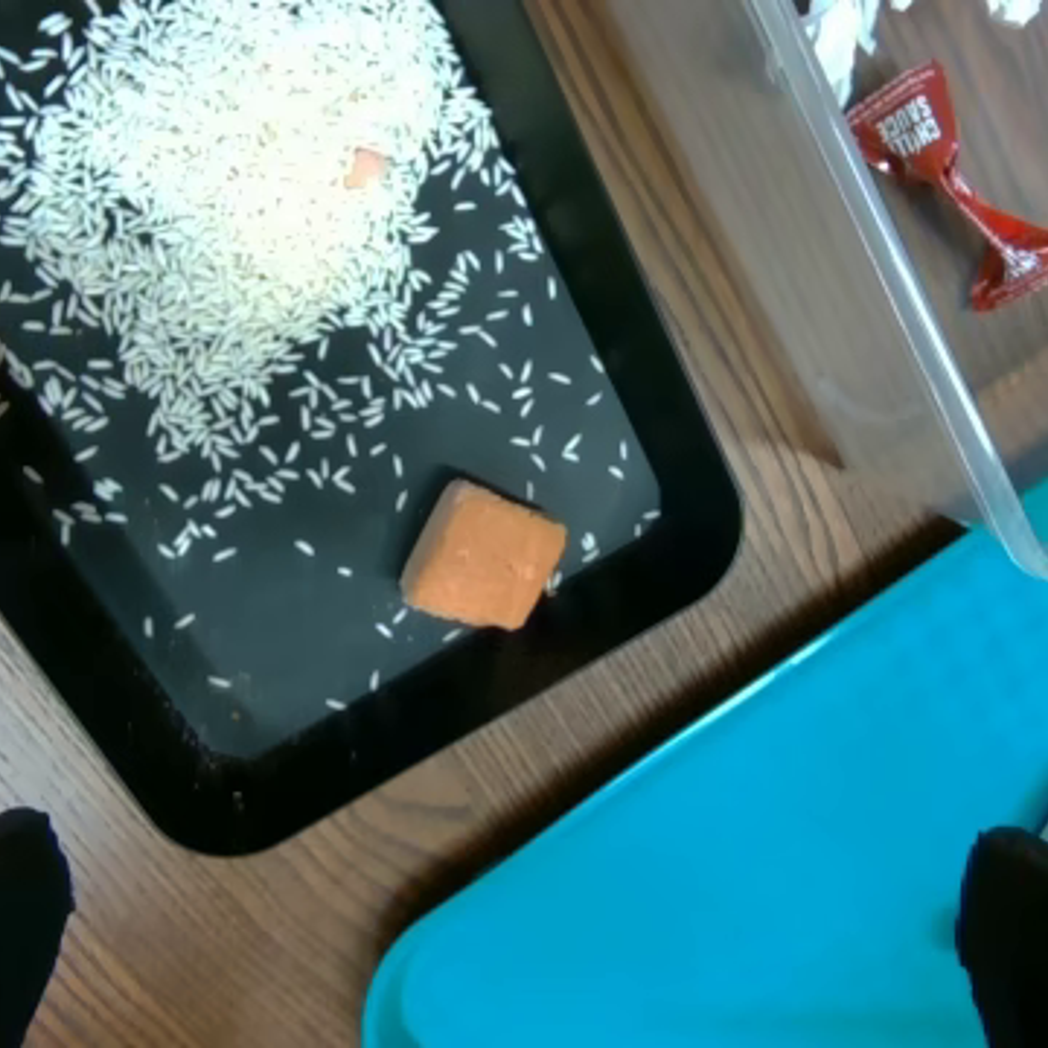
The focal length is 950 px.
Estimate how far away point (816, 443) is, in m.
0.317
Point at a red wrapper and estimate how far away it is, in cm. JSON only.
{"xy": [903, 120], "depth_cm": 27.8}
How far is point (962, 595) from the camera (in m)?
0.339
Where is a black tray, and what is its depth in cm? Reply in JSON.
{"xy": [257, 711], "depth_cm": 29.3}
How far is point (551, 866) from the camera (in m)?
0.327
